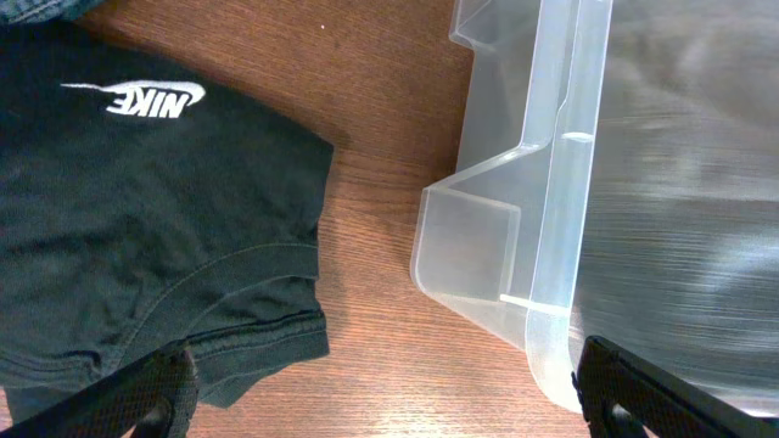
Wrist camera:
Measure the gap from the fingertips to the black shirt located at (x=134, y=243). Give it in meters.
Roughly 0.130 m
